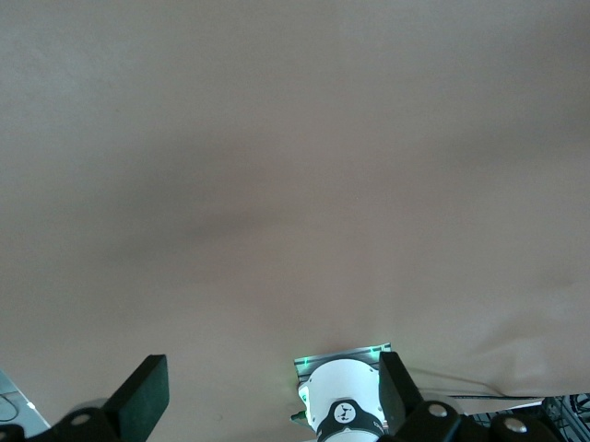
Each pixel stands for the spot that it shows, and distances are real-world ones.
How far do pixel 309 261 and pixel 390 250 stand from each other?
0.453ft

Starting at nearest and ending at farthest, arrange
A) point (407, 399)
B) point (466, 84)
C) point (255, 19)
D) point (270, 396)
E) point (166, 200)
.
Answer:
point (407, 399) < point (255, 19) < point (466, 84) < point (166, 200) < point (270, 396)

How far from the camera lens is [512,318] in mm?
673

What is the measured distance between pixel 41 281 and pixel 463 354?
0.805 metres

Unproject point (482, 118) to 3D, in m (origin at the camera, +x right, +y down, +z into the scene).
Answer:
(0.263, -0.152, 0.505)

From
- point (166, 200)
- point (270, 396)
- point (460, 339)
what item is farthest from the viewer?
point (270, 396)

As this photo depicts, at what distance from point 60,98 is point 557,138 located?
2.326 feet

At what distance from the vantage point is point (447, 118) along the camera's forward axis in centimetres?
50.4

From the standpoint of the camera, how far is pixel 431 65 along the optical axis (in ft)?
1.552

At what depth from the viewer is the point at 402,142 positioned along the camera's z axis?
1.700 ft

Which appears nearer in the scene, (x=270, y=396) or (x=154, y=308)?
(x=154, y=308)

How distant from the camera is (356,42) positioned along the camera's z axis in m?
0.458

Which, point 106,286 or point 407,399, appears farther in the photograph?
point 106,286

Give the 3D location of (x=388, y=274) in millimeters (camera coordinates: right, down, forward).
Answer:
(158, 87, 624)

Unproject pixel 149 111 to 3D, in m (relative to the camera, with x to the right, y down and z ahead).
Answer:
(-0.206, -0.158, 0.494)

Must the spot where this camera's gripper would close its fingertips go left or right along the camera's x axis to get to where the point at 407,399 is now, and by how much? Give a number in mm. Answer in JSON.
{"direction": "right", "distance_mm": 45}

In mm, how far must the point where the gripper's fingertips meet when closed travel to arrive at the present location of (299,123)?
395

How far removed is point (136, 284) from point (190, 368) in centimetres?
22.1

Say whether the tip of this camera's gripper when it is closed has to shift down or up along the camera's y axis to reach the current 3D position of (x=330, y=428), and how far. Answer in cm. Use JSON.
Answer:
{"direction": "down", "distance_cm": 28.7}

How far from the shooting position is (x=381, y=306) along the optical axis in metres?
0.655

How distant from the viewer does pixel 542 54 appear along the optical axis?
469 millimetres

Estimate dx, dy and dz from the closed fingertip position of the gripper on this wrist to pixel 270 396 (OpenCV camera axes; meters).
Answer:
(-0.048, 0.306, 0.598)

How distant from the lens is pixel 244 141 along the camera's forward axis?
1.682ft

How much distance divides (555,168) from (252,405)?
72.9 cm

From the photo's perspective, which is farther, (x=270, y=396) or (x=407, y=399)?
(x=270, y=396)

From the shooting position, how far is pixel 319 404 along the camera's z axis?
66.2 centimetres

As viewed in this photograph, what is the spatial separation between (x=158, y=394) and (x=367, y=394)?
0.608m
